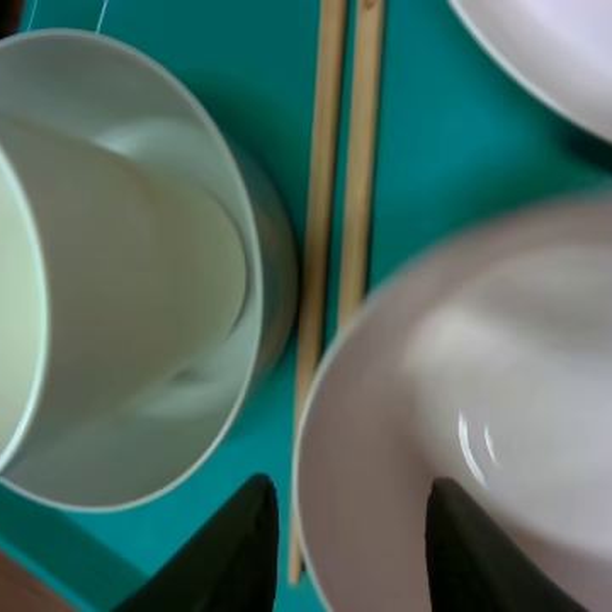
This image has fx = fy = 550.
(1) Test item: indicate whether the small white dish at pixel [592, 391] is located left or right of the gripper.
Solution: Right, as far as I can tell.
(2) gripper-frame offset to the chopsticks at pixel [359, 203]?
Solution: It's 0.3 centimetres to the right, 3.2 centimetres up and 8.1 centimetres forward.
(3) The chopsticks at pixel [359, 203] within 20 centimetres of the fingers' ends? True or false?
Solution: True.
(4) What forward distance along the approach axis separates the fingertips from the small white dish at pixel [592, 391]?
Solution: Approx. 4.2 centimetres.
